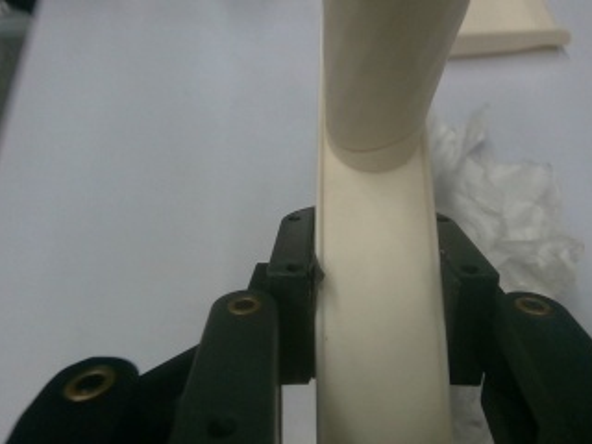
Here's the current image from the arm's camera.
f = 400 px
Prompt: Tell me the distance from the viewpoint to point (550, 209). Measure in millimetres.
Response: 176mm

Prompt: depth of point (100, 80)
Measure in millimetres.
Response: 242mm

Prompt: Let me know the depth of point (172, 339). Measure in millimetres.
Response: 173mm

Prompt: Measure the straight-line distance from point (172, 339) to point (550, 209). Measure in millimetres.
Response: 177mm

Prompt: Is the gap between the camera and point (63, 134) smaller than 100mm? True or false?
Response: false

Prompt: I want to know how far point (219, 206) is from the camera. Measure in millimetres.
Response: 199mm

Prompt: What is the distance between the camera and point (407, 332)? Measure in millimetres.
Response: 79mm

